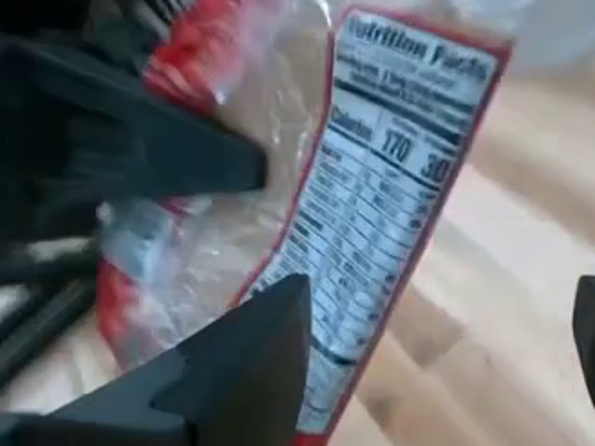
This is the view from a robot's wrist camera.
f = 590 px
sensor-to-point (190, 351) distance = 8 cm
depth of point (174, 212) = 17 cm
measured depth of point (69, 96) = 18 cm
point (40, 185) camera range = 20 cm
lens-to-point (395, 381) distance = 39 cm
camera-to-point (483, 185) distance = 45 cm
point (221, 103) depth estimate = 16 cm
